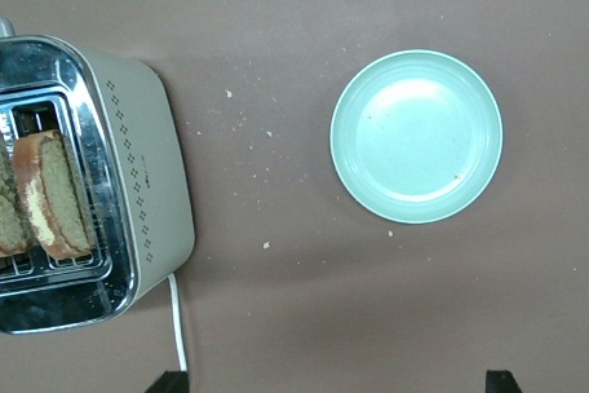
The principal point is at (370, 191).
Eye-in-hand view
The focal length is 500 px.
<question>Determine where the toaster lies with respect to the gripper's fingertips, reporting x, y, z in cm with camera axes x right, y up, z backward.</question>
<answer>(-27.1, 14.9, -23.4)</answer>
